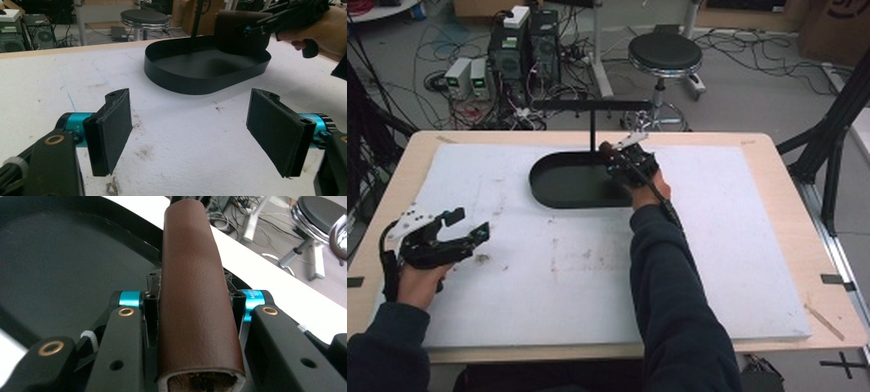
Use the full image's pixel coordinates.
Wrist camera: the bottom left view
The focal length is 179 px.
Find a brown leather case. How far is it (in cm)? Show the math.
Position in the image: (198, 297)
Edges: (159, 295), (229, 295)
Apparent size = 229 - 159 = 70 px
Real size ~ 3.4 cm
Distance = focal length * real size / apparent size = 179 * 3.4 / 70 = 8.7 cm
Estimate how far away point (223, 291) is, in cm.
8.6
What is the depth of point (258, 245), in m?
1.399
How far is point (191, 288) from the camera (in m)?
0.082
